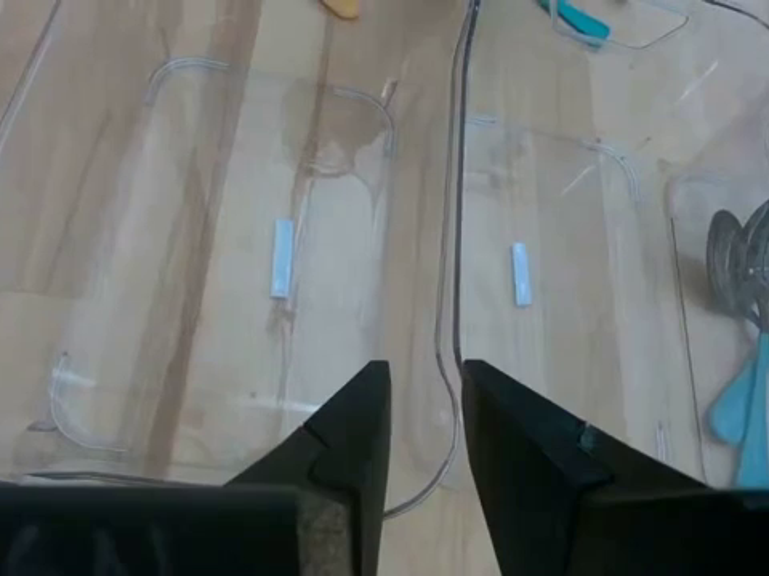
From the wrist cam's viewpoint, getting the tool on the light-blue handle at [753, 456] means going down.
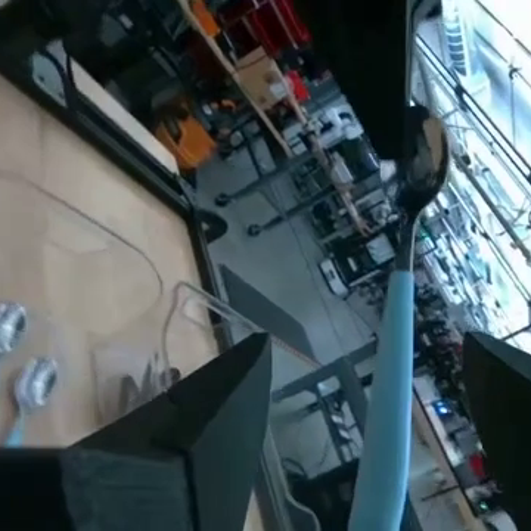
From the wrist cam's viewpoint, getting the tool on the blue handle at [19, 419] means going down.
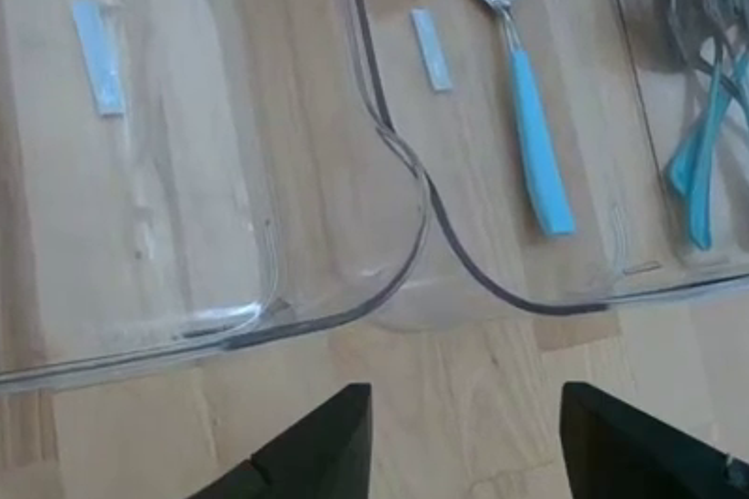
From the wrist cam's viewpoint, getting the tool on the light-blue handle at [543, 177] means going up.
